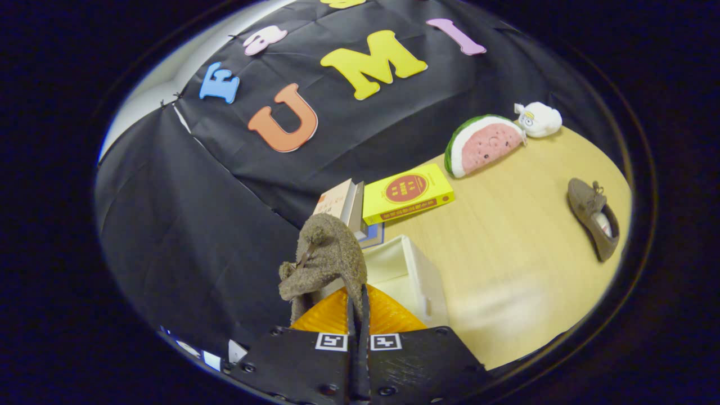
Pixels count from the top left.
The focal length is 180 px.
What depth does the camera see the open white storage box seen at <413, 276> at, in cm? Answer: Approximately 20.0 centimetres
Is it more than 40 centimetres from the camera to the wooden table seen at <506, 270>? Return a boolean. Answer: False
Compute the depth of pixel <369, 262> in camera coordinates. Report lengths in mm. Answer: Approximately 299 millimetres
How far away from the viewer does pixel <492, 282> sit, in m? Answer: Approximately 0.243 metres
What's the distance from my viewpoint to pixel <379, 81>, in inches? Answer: Approximately 21.9 inches
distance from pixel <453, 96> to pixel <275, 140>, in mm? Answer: Approximately 844 millimetres
